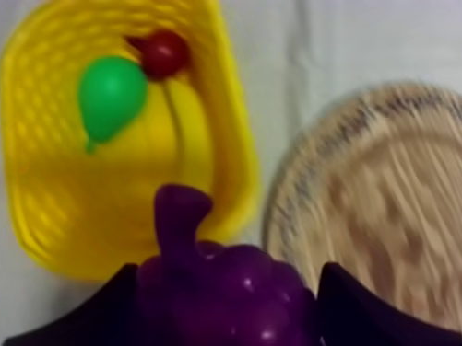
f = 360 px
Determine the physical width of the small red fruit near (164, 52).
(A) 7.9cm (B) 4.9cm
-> B
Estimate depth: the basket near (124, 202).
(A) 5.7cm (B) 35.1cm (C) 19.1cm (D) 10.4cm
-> B
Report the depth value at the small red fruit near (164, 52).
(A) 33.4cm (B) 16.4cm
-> A
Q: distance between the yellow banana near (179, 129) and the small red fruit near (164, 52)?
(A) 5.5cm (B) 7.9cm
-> B
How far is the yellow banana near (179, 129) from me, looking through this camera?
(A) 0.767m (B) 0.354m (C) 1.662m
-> B
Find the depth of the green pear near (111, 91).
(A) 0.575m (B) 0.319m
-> B
